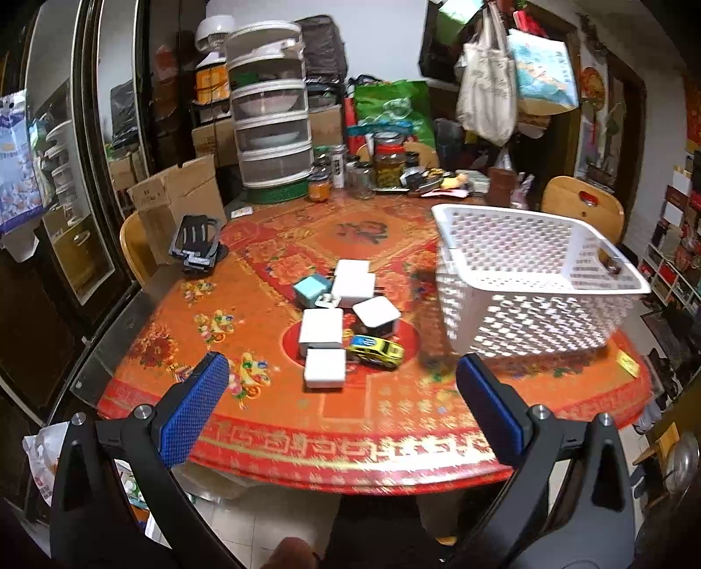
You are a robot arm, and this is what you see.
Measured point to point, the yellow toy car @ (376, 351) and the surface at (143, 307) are forty-four centimetres apart.
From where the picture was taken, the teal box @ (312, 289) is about thirty-nine centimetres away.
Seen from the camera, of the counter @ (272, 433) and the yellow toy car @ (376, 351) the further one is the yellow toy car.
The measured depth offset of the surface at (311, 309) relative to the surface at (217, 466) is fourteen centimetres.
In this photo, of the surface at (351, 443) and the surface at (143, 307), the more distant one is the surface at (143, 307).
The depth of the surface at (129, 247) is fifty-three centimetres.
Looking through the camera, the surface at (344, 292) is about thirty-seven centimetres away.
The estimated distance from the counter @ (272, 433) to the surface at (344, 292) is twenty-one centimetres.
